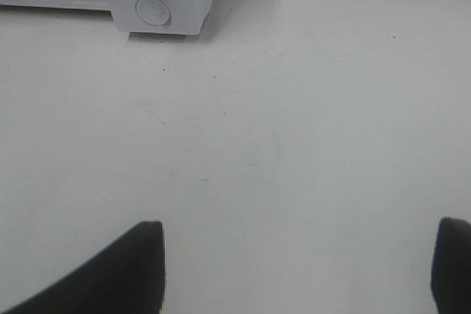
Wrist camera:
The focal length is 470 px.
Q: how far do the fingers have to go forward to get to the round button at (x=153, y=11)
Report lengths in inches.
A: Approx. 16.2 in.
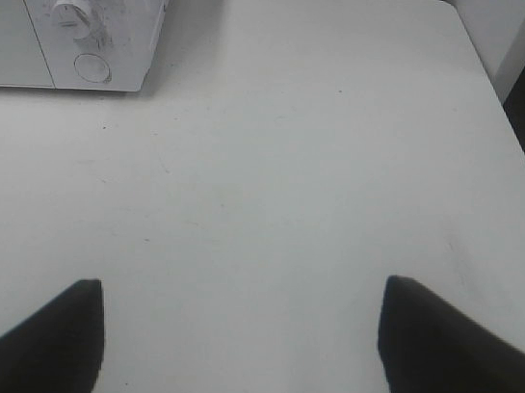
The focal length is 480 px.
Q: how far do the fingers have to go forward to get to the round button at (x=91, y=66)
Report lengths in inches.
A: Approx. 16.2 in.
